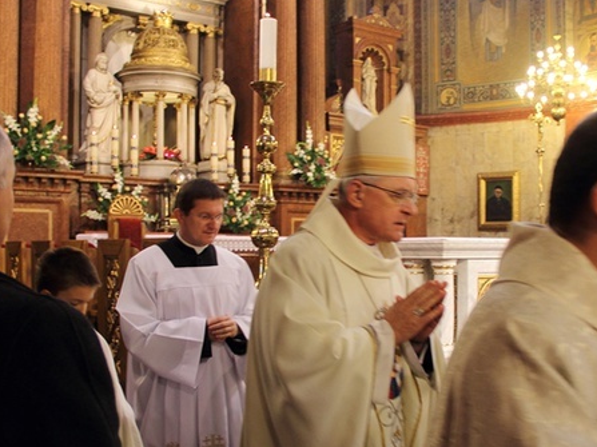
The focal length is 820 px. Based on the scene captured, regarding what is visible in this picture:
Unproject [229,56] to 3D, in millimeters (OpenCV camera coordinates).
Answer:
(-1210, -2932, 14726)

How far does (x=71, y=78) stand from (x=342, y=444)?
38.2 ft

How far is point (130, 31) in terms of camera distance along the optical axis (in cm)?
1407

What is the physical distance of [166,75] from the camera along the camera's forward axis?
12.8 m

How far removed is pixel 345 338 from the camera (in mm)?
2647

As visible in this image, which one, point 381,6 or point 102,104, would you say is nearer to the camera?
point 102,104

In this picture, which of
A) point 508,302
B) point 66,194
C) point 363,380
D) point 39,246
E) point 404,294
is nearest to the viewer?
point 508,302

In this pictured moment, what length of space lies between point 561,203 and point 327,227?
4.70 ft

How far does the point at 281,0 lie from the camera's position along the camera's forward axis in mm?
13929

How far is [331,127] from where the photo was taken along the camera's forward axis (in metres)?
14.7

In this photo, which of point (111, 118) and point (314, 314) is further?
point (111, 118)

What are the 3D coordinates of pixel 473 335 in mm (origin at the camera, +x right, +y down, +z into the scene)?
(336, 216, 1561)

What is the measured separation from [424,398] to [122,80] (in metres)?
10.9

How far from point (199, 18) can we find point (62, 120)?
12.5 ft

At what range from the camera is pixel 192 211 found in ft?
14.0

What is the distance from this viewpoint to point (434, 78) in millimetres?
15584

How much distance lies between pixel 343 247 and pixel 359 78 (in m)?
12.4

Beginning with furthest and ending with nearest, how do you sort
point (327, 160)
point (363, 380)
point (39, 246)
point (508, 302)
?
1. point (327, 160)
2. point (39, 246)
3. point (363, 380)
4. point (508, 302)

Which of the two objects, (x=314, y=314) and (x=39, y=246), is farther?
(x=39, y=246)

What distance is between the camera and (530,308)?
4.93ft

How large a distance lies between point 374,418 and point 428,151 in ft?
43.2

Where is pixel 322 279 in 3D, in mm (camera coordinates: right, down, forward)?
(85, 197, 2881)

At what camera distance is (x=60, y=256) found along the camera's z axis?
3162 millimetres
